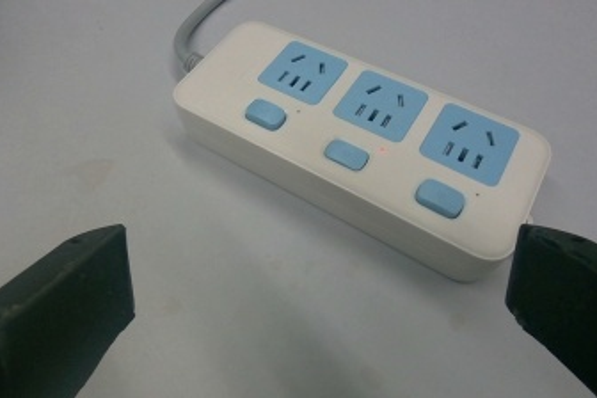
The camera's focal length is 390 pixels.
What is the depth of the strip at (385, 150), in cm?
17.9
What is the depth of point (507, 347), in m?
0.154
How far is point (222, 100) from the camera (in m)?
0.183
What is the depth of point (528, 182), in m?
0.156
